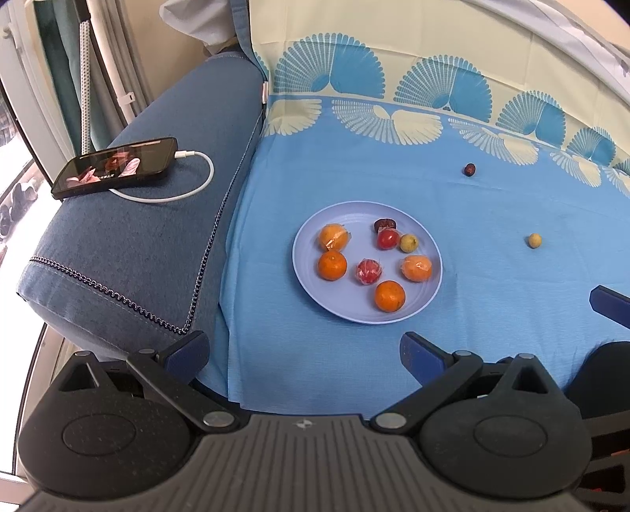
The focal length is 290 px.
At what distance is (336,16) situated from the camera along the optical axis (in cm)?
47.8

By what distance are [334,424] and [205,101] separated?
49.6 cm

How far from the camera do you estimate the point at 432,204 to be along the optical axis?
45.7 centimetres

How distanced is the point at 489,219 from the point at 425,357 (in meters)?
0.44

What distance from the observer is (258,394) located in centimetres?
28.5

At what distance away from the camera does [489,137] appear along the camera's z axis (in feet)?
1.93

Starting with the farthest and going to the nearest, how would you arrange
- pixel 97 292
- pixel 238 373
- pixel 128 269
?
pixel 238 373, pixel 128 269, pixel 97 292

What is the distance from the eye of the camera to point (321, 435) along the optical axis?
0.184 feet

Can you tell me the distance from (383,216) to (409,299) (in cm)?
13.6

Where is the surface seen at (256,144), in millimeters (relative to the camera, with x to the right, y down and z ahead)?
(-103, -242, 558)

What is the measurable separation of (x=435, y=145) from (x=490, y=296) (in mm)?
372

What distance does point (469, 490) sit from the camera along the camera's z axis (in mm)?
36

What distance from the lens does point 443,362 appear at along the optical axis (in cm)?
9.2

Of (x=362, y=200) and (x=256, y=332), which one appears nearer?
(x=256, y=332)

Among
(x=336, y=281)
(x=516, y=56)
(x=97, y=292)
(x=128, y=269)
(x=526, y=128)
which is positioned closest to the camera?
(x=97, y=292)

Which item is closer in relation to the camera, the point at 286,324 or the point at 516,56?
the point at 286,324

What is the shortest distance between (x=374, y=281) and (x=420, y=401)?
0.29 m

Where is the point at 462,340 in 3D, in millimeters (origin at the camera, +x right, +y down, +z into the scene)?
(190, 95, 314)

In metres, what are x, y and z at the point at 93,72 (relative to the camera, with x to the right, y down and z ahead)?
(-0.556, -0.494, 0.481)

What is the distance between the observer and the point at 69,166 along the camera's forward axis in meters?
0.26

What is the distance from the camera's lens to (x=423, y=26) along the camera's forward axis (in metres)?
0.47

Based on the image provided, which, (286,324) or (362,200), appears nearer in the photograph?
(286,324)

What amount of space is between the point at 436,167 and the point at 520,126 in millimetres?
394
